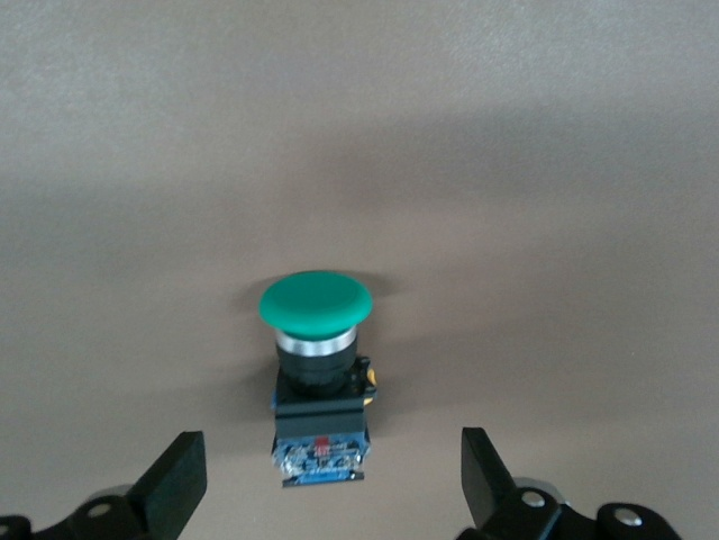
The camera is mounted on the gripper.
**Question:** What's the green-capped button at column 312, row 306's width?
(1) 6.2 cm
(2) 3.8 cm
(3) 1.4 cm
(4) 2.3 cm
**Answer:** 2

